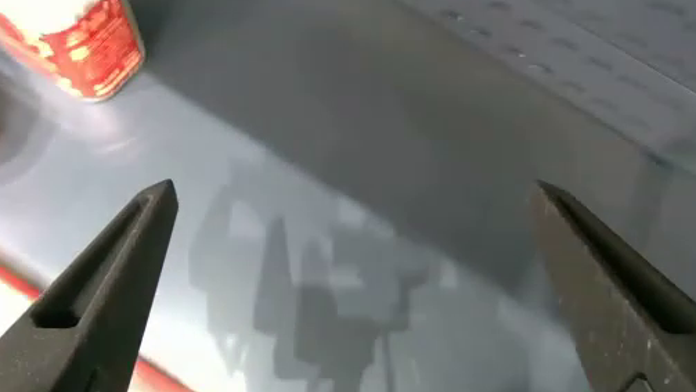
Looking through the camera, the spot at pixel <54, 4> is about 0.22 metres away.
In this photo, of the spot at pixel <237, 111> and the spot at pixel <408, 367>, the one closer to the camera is the spot at pixel <408, 367>.
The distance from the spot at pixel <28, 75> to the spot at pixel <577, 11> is 0.35 metres.
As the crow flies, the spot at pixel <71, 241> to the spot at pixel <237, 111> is 0.13 metres.
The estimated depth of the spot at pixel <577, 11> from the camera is 0.29 metres.
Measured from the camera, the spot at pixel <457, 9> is 0.33 metres away.
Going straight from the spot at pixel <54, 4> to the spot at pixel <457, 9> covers 0.25 metres.
